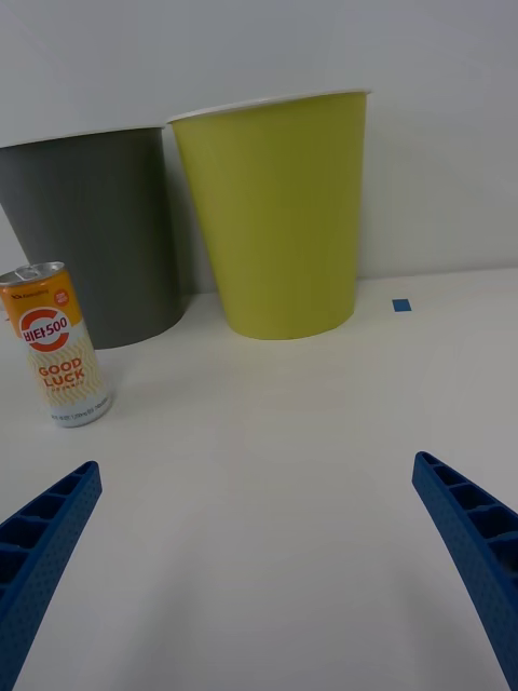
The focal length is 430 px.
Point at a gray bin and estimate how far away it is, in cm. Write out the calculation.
Pixel: (101, 238)
Endpoints: (76, 137), (105, 347)
Size in pixels = sqrt((105 - 76)^2 + (347 - 137)^2) = 212 px
Actual size ≈ 22.8 cm
Distance from the camera = focal length * actual size / size in pixels = 430 * 22.8 / 212 = 46.2 cm
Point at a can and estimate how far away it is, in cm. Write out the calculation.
Pixel: (54, 346)
Endpoints: (27, 266), (82, 425)
Size in pixels = sqrt((82 - 27)^2 + (425 - 266)^2) = 168 px
Actual size ≈ 14.1 cm
Distance from the camera = focal length * actual size / size in pixels = 430 * 14.1 / 168 = 36.1 cm
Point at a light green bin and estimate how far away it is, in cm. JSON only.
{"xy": [281, 216], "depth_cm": 39.6}
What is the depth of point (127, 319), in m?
0.496
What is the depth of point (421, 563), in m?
0.215
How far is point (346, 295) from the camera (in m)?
0.476
